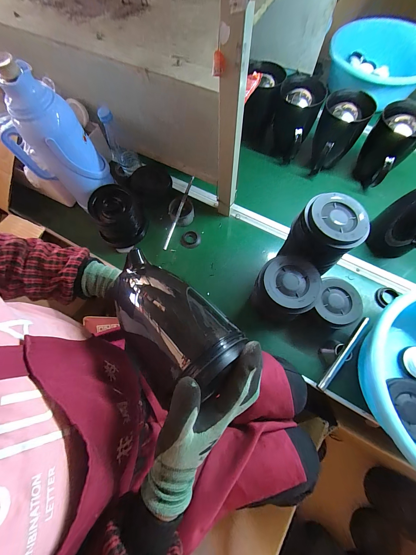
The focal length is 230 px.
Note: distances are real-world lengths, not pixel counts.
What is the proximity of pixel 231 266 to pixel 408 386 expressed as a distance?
1.579 ft

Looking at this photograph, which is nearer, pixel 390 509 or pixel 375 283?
pixel 375 283

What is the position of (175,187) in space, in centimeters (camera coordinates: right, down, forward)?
(-10.5, -29.3, 75.0)

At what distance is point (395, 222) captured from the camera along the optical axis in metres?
0.544

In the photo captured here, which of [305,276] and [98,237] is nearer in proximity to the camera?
[305,276]

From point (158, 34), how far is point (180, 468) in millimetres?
665

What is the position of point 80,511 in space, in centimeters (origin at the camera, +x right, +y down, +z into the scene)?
(-9.9, 18.2, 17.8)

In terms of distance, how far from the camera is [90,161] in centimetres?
56.7

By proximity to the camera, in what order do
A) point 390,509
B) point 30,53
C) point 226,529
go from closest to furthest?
1. point 30,53
2. point 226,529
3. point 390,509

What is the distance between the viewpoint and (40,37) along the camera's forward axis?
0.461 m

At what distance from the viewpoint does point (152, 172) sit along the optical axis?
27.62 inches

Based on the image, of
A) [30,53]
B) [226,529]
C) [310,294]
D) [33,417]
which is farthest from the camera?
[226,529]

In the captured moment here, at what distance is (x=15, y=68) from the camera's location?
1.232 feet

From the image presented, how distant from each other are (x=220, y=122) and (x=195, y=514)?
0.760 m

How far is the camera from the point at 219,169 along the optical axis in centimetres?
62.4

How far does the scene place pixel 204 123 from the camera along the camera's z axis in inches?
20.27

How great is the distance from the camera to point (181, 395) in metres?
0.213

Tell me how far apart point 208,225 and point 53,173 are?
1.375 ft

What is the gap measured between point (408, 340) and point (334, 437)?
0.470 meters

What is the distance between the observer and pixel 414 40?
559 millimetres

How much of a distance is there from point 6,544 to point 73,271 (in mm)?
292

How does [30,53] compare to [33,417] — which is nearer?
[33,417]

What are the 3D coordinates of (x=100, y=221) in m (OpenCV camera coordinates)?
(-0.294, -0.152, 0.626)
